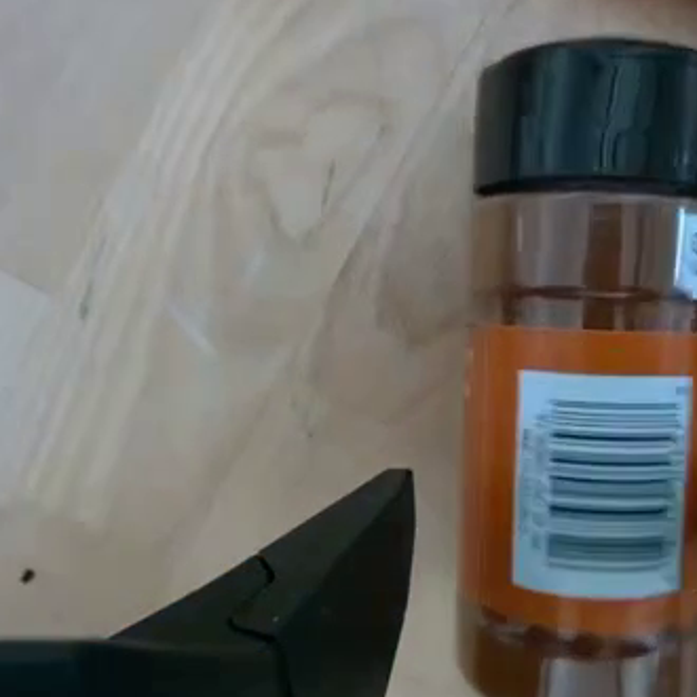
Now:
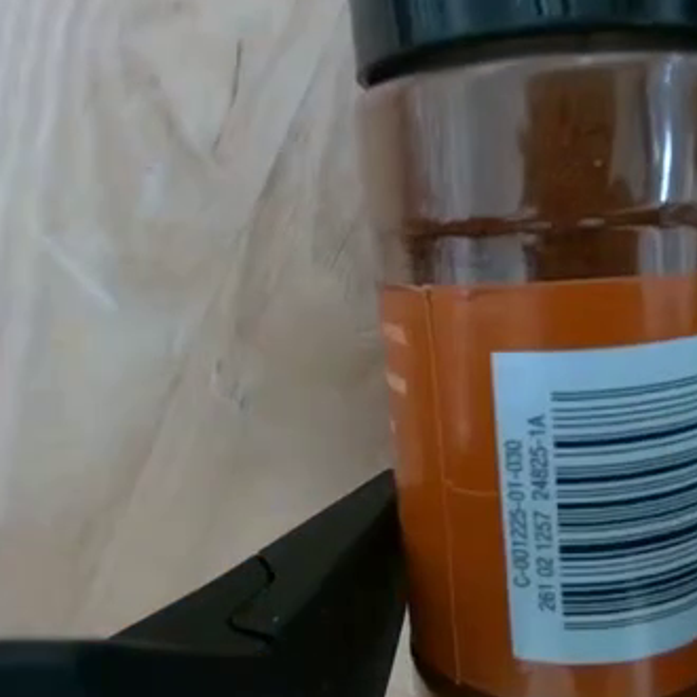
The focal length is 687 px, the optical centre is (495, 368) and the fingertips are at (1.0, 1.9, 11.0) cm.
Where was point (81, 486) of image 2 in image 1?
[171, 498]
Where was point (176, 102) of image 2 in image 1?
[279, 204]
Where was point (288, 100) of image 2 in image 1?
[365, 206]
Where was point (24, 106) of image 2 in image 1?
[163, 203]
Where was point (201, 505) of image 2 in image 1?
[269, 514]
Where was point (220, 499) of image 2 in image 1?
[282, 506]
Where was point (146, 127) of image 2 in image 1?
[255, 221]
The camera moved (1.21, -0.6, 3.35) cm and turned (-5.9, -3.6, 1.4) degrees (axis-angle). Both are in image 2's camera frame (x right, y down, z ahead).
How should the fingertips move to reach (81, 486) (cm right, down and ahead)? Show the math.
Match in image 1: (171, 498)
Lens distortion: small
With the camera's turn undone = (171, 498) rotated by (5.9, 3.6, -1.4) degrees = (229, 430)
Shift in x = 229 − 81 = 148 px
Pixels from centre = 229 − 495 = -266 px
Depth = (focal length × move right − pixels from centre × move ahead) ÷ shift = (687 × 1.21 − (-266) × 3.35) ÷ 148 = (831.27 − (-891.1)) ÷ 148 = 1722.37 ÷ 148 = 11.6 cm
Right of the camera = (x − centre x) × depth ÷ focal length = (81 − 495) × 11.6 ÷ 687 = -7.0 cm
Down from the camera = (y − centre y) × depth ÷ focal length = (486 − 368) × 11.6 ÷ 687 = 2.0 cm
From the fingertips = (right, down, depth) − fingertips = (-7.0, 2.0, 11.6) − (1.0, 1.9, 11.0) = (-8.0, 0.1, 0.6) cm
Is that point where the fingertips would close? no
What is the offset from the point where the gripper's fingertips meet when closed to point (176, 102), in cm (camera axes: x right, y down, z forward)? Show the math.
Match in image 1: (279, 204)
Lens distortion: small
With the camera's turn undone = (279, 204) rotated by (5.9, 3.6, -1.4) degrees = (315, 136)
Shift in x = 315 − 176 = 139 px
Pixels from centre = 315 − 495 = -180 px
Depth = (focal length × move right − pixels from centre × move ahead) ÷ shift = (687 × 1.21 − (-180) × 3.35) ÷ 139 = (831.27 − (-603)) ÷ 139 = 1434.27 ÷ 139 = 10.3 cm
Right of the camera = (x − centre x) × depth ÷ focal length = (176 − 495) × 10.3 ÷ 687 = -4.8 cm
Down from the camera = (y − centre y) × depth ÷ focal length = (102 − 368) × 10.3 ÷ 687 = -4.0 cm
From the fingertips = (right, down, depth) − fingertips = (-4.8, -4.0, 10.3) − (1.0, 1.9, 11.0) = (-5.8, -5.9, -0.7) cm
Is that point where the fingertips would close? no
